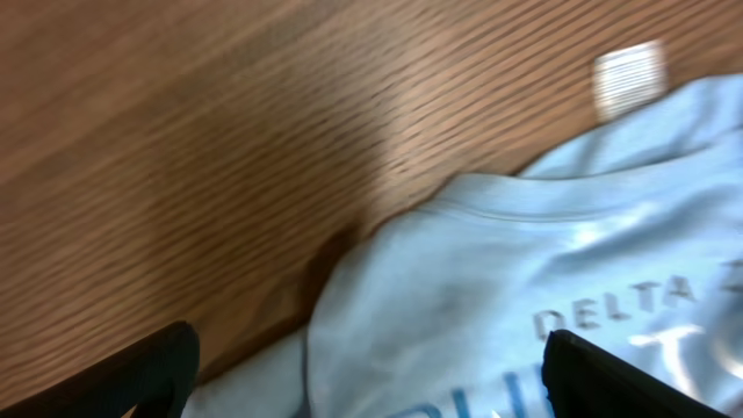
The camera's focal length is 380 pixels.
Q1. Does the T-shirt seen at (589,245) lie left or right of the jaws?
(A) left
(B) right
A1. (B) right

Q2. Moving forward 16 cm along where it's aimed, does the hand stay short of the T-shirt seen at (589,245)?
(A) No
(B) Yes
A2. (A) No

